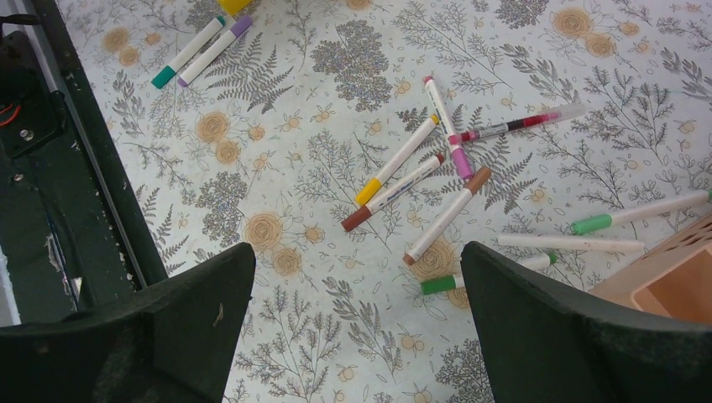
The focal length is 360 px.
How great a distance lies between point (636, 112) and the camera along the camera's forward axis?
364mm

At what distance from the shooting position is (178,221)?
393 mm

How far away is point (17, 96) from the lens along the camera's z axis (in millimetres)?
458

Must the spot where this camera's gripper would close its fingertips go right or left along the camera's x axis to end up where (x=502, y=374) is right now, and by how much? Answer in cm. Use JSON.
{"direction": "right", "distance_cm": 4.4}

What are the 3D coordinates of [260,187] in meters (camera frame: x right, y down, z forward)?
(-0.107, -0.019, 0.392)

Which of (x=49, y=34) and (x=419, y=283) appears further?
(x=49, y=34)

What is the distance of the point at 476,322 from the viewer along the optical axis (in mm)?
133

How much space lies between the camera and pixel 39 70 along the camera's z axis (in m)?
0.479

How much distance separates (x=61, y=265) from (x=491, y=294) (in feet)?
1.507

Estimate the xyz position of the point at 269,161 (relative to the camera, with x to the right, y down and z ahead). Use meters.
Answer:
(-0.099, -0.049, 0.400)

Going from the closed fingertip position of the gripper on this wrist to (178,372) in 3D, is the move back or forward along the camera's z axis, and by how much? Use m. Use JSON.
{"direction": "back", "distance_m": 0.061}

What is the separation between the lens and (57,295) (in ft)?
1.245

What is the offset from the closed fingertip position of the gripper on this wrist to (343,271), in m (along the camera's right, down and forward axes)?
(-0.014, 0.046, 0.204)

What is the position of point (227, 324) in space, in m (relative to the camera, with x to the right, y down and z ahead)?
(-0.044, 0.040, 0.120)

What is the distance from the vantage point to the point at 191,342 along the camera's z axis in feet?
0.311

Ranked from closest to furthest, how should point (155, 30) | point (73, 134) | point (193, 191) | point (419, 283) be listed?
1. point (419, 283)
2. point (193, 191)
3. point (73, 134)
4. point (155, 30)

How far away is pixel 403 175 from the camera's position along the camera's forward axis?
1.231 ft

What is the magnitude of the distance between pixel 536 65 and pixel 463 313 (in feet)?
0.915

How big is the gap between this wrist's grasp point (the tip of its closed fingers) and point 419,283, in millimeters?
207

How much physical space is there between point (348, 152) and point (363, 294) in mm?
150

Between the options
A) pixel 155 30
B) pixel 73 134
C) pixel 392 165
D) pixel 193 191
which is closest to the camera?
pixel 392 165

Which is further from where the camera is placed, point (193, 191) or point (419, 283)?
point (193, 191)

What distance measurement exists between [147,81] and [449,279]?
43.8cm

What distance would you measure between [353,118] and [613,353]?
36.7 centimetres

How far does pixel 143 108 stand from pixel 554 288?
0.496m

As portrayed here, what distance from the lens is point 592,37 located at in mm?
397

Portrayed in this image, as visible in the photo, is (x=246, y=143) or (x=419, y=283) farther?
(x=246, y=143)
